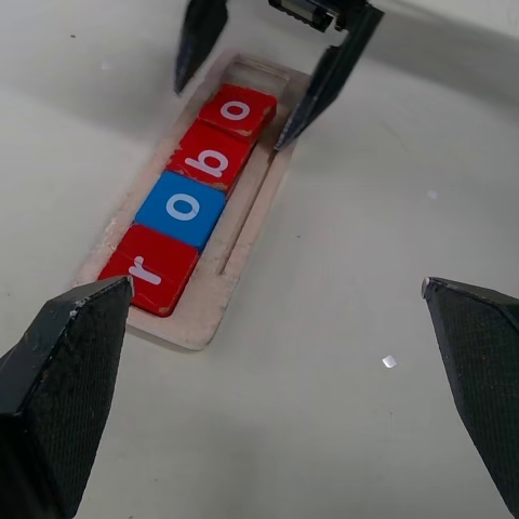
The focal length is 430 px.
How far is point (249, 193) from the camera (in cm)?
20.0
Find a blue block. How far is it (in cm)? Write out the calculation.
Pixel: (181, 208)
Endpoints: (149, 194), (215, 223)
Size in the image = sqrt((215 - 149)^2 + (223 - 194)^2) = 72 px
Real size: about 3.2 cm
Distance from the camera = focal length * real size / size in the image = 430 * 3.2 / 72 = 19.1 cm
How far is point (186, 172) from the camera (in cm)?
19.3
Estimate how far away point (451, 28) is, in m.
0.29
